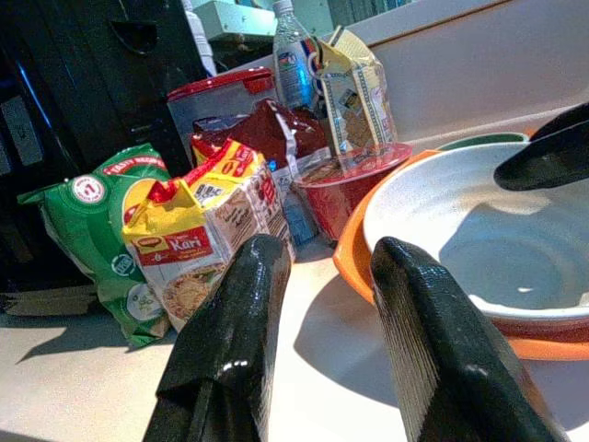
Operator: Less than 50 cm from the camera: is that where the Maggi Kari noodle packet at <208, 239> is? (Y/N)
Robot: Y
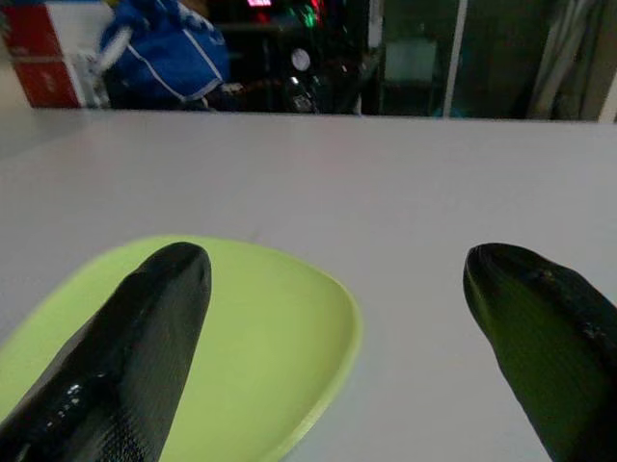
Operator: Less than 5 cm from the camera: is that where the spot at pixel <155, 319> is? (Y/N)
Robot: N
